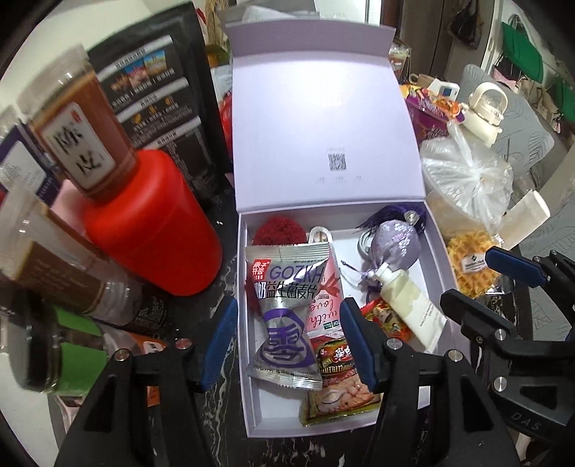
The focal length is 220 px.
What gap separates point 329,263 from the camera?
24.4 centimetres

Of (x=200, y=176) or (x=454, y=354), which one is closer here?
(x=454, y=354)

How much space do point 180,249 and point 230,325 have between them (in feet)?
0.36

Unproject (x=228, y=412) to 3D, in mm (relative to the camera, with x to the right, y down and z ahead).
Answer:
(-62, 183, 182)

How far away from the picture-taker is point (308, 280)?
154 millimetres

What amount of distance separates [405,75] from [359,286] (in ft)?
2.15

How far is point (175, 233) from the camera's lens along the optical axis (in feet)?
0.54

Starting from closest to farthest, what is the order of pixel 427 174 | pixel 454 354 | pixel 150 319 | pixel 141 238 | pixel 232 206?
pixel 454 354 → pixel 141 238 → pixel 150 319 → pixel 427 174 → pixel 232 206

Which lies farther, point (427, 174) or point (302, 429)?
point (427, 174)

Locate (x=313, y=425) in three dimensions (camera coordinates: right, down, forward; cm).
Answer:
(2.4, 16.0, 14.4)

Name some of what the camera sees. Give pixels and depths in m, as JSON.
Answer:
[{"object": "black pouch", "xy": [157, 83], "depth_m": 0.142}, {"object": "silver snack pouch", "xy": [283, 312], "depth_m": 0.145}, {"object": "upright lid", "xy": [323, 136], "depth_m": 0.219}, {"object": "red canister", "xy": [151, 223], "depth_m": 0.138}, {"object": "open lavender box", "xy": [245, 287], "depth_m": 0.201}]

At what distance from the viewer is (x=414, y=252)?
20.4 centimetres

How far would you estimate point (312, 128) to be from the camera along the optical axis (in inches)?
8.62

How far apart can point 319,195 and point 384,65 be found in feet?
0.74

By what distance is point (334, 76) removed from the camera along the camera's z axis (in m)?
0.21

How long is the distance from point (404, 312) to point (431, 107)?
343 mm

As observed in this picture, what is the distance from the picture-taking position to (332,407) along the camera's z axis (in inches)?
5.97

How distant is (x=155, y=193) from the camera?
0.14 m
